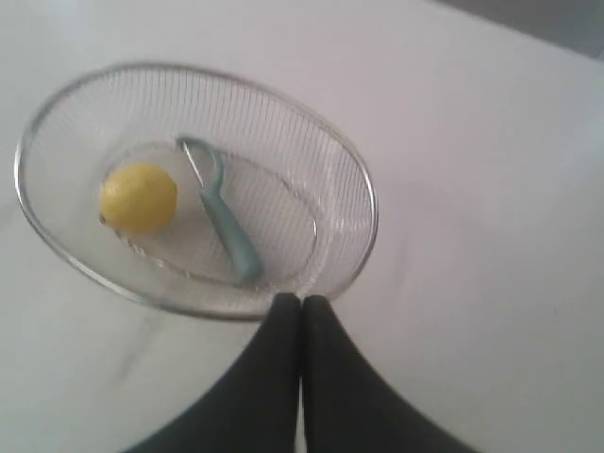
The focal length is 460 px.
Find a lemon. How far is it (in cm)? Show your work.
Pixel: (139, 193)
Edges: (138, 163), (138, 232)
Apparent span = 232 - 163 = 69 px
Real span: about 6.0 cm
Distance = focal length * real span / apparent span = 460 * 6.0 / 69 = 40.0 cm
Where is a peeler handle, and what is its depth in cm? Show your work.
Pixel: (246, 260)
Edges: (221, 240), (243, 229)
Apparent span = sqrt((243 - 221)^2 + (240 - 229)^2) = 25 px
Real span: about 2.2 cm
Distance = focal length * real span / apparent span = 460 * 2.2 / 25 = 40.5 cm
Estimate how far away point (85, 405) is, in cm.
37.7
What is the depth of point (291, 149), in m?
0.47
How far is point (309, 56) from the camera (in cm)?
55.8
